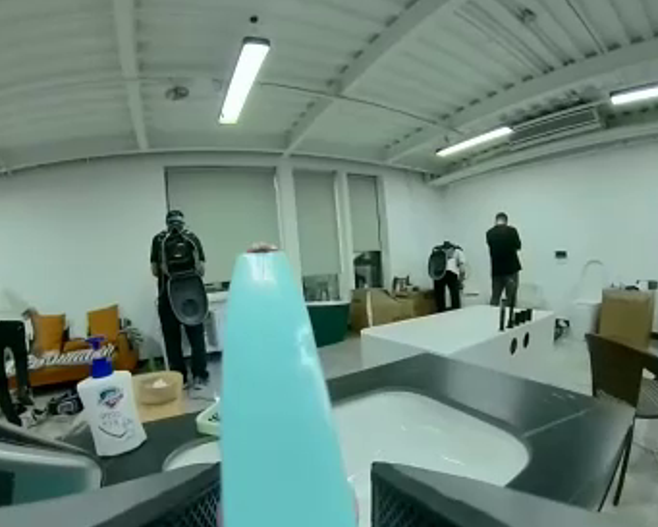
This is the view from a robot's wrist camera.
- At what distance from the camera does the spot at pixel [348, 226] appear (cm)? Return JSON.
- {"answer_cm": 466.8}
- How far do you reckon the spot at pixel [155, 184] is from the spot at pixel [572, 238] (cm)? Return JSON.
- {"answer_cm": 549.7}
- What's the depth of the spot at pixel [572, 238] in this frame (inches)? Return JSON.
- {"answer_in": 136.1}
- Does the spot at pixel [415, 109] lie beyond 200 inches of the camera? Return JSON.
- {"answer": false}
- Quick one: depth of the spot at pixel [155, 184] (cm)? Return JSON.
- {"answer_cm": 334.5}
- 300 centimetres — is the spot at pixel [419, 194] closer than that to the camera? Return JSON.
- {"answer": false}
